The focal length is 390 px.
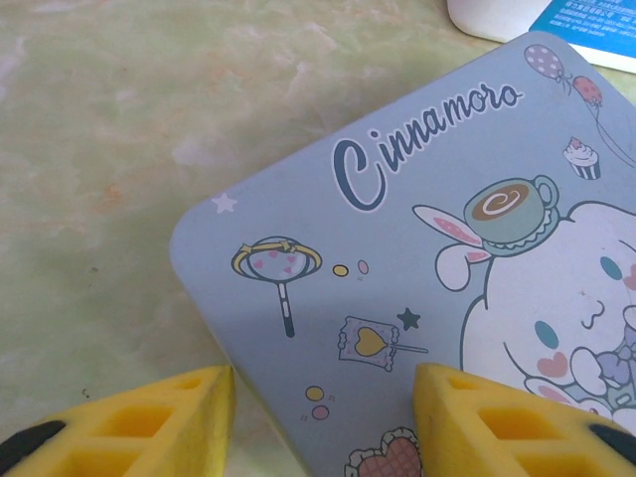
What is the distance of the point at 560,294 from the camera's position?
0.366 feet

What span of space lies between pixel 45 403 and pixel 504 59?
0.700 feet

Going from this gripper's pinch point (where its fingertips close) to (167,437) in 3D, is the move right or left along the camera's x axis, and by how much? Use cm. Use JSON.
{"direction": "left", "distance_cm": 2.4}

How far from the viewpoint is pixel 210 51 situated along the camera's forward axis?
0.716ft

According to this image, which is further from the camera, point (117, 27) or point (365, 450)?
point (117, 27)

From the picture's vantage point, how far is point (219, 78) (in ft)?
0.70

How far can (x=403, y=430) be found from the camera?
0.09 m

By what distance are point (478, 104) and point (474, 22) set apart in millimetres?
160

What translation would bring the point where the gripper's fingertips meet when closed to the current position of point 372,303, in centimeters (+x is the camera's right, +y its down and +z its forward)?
(1.3, -1.3, 0.5)

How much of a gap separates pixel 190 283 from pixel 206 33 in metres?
0.18

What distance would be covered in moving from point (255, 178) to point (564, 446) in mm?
89

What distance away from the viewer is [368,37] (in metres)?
0.25

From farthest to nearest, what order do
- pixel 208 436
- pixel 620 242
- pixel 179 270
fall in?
pixel 620 242 → pixel 179 270 → pixel 208 436

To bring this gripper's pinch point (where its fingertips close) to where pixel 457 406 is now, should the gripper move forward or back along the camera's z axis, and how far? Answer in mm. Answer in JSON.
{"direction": "back", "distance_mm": 26}

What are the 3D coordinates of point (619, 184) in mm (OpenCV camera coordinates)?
(103, -18, 133)

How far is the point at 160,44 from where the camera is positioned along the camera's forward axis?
0.21 metres

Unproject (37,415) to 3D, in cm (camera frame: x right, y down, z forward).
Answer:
(-10.1, 6.4, 13.9)

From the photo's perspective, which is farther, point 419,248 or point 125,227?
point 125,227

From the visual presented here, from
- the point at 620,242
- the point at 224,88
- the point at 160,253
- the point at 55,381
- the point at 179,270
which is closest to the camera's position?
the point at 179,270

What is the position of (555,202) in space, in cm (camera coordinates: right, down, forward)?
(7.6, -1.2, 12.4)

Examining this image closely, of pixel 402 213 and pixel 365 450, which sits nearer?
pixel 365 450

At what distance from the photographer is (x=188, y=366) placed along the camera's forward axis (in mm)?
155

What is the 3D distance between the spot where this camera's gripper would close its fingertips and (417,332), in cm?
2.5

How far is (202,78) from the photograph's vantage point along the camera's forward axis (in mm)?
210

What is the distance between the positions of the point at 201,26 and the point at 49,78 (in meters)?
0.09

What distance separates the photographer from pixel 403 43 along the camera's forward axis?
0.823ft

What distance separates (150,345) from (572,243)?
15.5 cm
